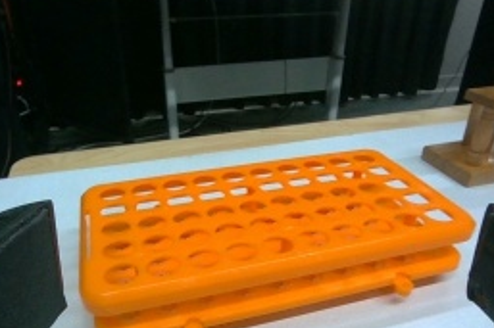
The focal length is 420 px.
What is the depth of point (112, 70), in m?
1.62
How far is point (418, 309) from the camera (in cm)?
26.5
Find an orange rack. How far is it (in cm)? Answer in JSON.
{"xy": [225, 244], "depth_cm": 24.7}
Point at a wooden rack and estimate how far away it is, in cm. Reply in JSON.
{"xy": [458, 158], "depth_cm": 41.7}
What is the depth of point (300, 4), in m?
2.03
